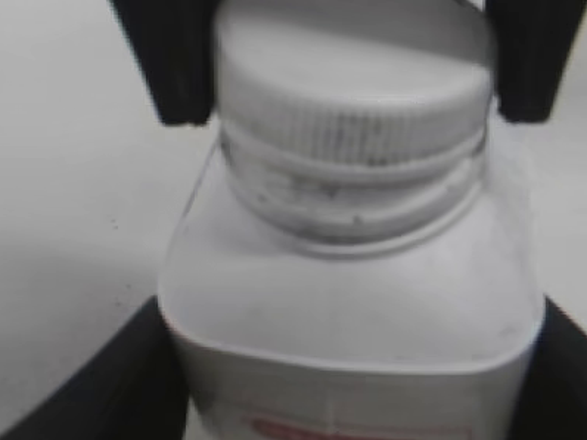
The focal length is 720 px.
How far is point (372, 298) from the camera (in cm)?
9.1
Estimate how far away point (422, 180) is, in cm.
8.7
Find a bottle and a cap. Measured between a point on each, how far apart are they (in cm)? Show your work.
Bottle: at (351, 301), depth ≈ 9.0 cm
Cap: at (354, 65), depth ≈ 8.2 cm
Offset in the image plane ≈ 2.9 cm
Depth offset = 9.0 − 8.2 = 0.8 cm
Distance = √(offset in the image plane² + depth offset²) = √(2.9² + 0.8²) = 3.0 cm
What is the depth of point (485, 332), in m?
0.095
